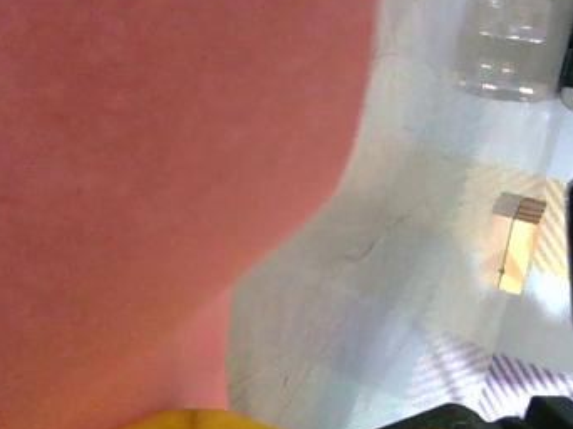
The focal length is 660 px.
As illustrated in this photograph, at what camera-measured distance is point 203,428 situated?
0.271 feet

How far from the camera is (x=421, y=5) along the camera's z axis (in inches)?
6.06

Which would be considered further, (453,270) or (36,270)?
(453,270)

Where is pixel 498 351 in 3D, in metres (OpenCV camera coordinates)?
(0.195, 0.127, 0.650)

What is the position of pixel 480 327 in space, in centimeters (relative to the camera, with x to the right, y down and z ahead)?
(12.1, 7.2, 44.3)

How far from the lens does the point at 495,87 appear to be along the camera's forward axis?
26.3 centimetres

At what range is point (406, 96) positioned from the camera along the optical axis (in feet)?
0.54

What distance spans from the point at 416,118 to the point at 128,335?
0.391ft

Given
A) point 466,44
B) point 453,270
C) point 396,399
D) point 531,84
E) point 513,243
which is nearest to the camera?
point 466,44

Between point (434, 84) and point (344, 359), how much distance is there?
7.8 centimetres

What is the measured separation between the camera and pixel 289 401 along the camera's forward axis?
0.490 ft

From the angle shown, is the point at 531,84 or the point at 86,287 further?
the point at 531,84

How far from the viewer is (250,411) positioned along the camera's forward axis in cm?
13.0

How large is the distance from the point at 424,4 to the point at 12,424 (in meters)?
0.13

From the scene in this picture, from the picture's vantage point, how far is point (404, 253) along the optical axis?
0.683 ft

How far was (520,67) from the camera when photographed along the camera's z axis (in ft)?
0.99

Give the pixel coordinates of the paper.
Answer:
(32, 96)
